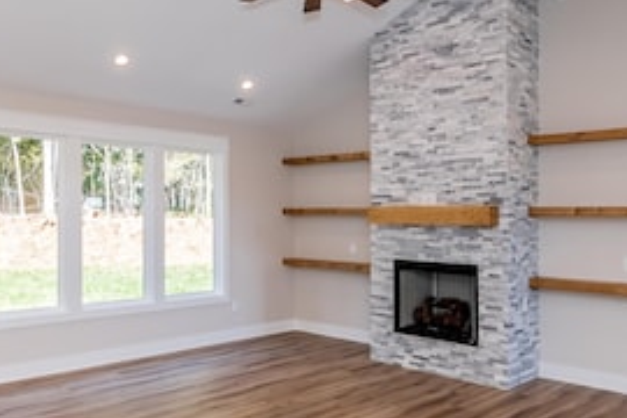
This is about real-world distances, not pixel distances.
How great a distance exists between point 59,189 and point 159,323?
190 cm

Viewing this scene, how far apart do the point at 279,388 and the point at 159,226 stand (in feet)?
8.41

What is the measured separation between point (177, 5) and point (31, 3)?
3.77 feet

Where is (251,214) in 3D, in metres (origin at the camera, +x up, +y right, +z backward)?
(-0.09, -0.82, -8.08)

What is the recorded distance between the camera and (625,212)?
5547mm

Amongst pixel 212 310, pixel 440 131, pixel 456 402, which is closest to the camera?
pixel 456 402

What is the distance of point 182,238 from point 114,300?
3.85ft

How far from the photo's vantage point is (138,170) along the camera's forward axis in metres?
7.03

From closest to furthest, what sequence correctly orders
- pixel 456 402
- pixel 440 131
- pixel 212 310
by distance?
pixel 456 402 < pixel 440 131 < pixel 212 310

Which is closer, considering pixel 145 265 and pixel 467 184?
pixel 467 184

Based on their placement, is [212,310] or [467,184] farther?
[212,310]

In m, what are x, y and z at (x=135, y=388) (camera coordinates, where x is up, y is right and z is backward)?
(-1.64, -1.62, -5.52)

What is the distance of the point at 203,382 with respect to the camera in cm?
580

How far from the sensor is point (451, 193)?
20.1ft

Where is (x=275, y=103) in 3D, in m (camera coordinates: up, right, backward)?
(1.27, -0.49, -7.69)

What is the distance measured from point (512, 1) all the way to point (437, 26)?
731mm

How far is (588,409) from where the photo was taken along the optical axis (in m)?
5.18

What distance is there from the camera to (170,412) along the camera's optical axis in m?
4.89

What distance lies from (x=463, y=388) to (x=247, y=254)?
335 cm

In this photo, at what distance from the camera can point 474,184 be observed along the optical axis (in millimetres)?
5957

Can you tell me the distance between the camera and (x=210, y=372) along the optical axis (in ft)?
20.2

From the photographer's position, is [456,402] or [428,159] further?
[428,159]

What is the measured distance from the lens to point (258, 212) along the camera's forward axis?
818 centimetres
